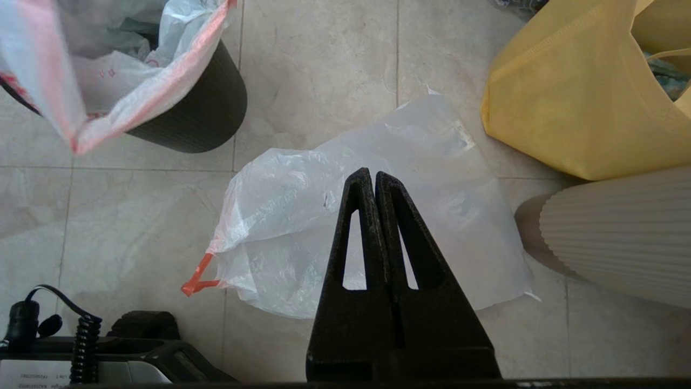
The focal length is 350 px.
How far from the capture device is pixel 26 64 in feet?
0.94

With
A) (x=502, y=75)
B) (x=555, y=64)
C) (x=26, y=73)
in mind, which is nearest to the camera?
(x=26, y=73)

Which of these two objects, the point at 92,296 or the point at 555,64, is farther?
the point at 92,296

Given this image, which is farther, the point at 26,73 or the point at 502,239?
the point at 502,239

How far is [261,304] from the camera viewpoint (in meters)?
0.41

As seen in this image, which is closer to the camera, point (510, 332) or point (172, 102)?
point (172, 102)

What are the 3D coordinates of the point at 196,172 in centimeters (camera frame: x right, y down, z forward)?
(-27.7, -4.2, 64.5)

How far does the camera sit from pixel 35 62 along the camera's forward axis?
28.7 centimetres

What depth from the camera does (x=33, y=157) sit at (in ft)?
2.14

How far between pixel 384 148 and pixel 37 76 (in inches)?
14.92

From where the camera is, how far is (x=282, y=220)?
0.39 m

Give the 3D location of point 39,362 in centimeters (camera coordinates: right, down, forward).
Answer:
(-32.8, 18.0, 36.9)

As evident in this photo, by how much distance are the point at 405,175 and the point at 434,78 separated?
0.835 feet

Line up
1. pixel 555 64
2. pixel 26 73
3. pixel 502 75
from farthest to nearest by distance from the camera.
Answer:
pixel 502 75 → pixel 555 64 → pixel 26 73

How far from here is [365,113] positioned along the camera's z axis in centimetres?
65.6

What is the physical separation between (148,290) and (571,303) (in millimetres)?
798

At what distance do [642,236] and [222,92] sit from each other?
0.57m

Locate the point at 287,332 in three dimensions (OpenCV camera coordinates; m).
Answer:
(-0.103, 0.245, 0.616)

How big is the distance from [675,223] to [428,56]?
0.47 m

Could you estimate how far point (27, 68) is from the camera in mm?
289

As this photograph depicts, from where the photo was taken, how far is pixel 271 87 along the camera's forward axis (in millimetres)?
660

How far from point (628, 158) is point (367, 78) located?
0.43 meters

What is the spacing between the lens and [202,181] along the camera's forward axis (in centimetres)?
64.3
